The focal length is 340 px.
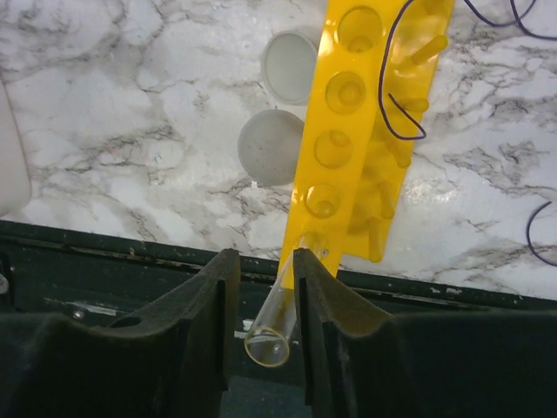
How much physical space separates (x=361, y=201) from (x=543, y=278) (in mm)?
175

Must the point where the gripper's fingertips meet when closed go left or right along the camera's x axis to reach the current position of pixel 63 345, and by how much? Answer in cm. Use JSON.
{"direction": "left", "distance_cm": 2.2}

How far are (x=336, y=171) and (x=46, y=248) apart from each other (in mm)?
348

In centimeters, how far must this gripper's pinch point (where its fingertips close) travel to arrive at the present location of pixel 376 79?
11.0

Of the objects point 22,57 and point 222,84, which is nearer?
point 222,84

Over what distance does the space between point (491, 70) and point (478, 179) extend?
0.082 m

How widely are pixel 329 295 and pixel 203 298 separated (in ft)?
0.112

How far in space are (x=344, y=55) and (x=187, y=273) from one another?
14.0cm

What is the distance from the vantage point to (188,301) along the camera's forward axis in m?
0.091

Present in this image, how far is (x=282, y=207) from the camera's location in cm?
31.2

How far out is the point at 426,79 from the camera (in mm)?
247

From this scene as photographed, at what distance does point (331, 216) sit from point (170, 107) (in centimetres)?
18.2

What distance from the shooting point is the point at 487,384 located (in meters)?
0.032

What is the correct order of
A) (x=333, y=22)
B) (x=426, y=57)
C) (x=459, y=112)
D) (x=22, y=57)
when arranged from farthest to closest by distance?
(x=22, y=57), (x=459, y=112), (x=426, y=57), (x=333, y=22)

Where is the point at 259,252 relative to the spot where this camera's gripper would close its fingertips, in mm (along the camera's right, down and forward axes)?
(-14, 21, 183)

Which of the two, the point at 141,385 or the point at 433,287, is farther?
the point at 433,287

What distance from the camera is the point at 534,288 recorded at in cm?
29.6

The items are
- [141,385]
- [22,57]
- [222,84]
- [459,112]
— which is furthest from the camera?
[22,57]

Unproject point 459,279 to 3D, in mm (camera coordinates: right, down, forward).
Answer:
(161, 62, 306)

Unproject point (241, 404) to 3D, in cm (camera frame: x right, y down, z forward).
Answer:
(-4.6, 22.8, 39.9)

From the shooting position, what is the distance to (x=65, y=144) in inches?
12.95

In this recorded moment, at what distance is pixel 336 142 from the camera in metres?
0.196

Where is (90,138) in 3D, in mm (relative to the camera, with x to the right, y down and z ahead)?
(-181, -68, 323)

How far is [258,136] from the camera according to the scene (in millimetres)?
276

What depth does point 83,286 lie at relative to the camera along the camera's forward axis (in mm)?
385

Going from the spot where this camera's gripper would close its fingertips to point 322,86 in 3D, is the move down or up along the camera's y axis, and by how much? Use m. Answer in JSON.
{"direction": "up", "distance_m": 0.088}

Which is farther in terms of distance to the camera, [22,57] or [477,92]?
[22,57]
